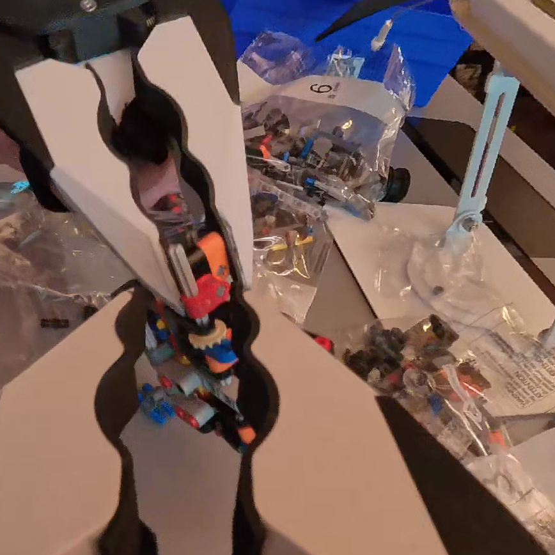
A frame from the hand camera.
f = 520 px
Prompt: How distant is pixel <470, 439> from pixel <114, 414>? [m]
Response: Best guess: 0.272m.

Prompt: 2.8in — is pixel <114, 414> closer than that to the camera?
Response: No

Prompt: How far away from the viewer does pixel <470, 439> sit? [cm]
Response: 31.4cm or so.

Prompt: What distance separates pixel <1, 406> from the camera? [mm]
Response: I'd estimate 81mm.

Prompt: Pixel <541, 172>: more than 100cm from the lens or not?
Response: No

